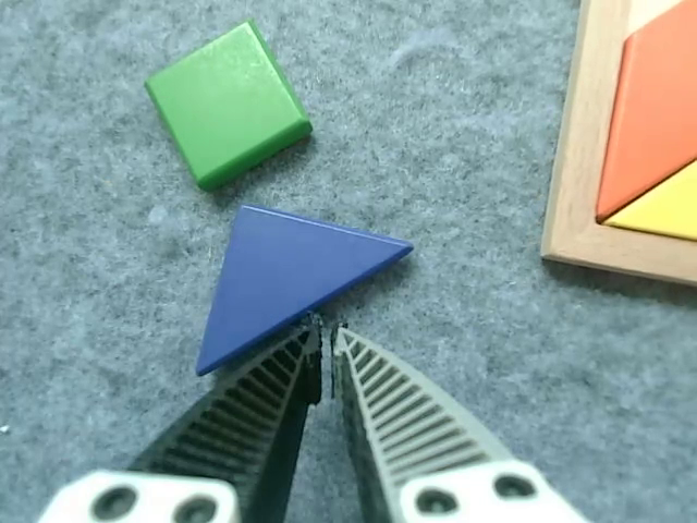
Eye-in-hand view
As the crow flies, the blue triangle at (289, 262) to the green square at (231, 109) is forty-five millimetres.
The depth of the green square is one hundred thirty-four millimetres.
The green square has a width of thirty-four millimetres.
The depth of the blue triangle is one hundred twenty-seven millimetres.
